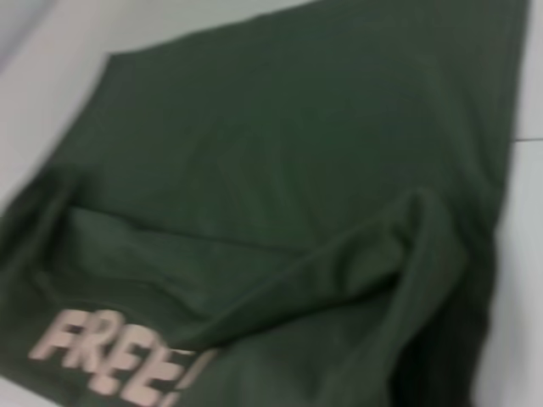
1. Checking: how far is the spot at (36, 200) from the spot at (411, 277)? Answer in centimeters. Leave out the unit.
44.8
2. What's the straight distance from the spot at (131, 178) over to the spot at (373, 153)? Answer in centimeters. Leave out the unit.
25.7
3. Depth reading at the spot at (36, 200)? Answer in centimeters. Leave out the unit.
58.5
4. does the camera sit more than 20 cm from the spot at (411, 277)
yep
